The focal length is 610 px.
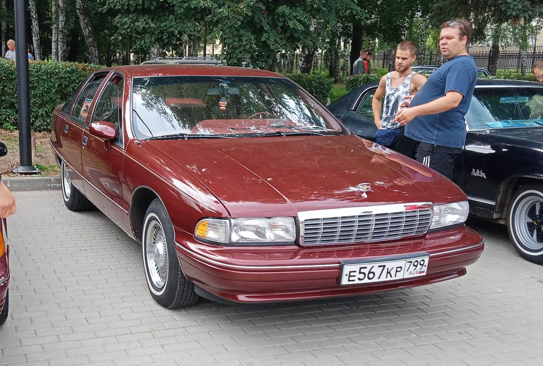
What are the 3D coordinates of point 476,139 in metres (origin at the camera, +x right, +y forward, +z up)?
(1.98, 5.87, 0.42)

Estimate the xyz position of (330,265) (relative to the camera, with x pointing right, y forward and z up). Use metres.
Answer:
(0.33, 3.40, -0.46)

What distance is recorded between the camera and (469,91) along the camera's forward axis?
16.3 feet

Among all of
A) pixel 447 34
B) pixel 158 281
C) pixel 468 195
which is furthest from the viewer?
pixel 468 195

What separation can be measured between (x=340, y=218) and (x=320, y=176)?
0.43 meters

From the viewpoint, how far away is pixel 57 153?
6840 millimetres

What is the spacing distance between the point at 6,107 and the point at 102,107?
6741 millimetres

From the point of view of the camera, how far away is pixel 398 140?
6.04 m

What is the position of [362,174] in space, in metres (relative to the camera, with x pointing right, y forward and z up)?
(0.60, 4.00, 0.05)

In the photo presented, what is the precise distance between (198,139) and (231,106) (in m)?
0.57

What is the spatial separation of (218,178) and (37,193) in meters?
4.78

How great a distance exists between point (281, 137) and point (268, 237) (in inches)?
56.8

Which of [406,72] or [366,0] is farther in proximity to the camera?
[366,0]

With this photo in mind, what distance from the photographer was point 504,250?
584 cm

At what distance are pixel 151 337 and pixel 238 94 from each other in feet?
7.24

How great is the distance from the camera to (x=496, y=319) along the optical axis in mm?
4152

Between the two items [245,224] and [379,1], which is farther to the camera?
[379,1]

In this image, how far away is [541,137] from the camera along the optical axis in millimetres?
5570

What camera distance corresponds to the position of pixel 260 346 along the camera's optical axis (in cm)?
362

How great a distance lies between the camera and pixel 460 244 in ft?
12.7

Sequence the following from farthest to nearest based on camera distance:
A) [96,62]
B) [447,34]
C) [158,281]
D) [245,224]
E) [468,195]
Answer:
1. [96,62]
2. [468,195]
3. [447,34]
4. [158,281]
5. [245,224]

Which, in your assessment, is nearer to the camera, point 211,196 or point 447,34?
point 211,196

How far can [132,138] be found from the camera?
4492 millimetres
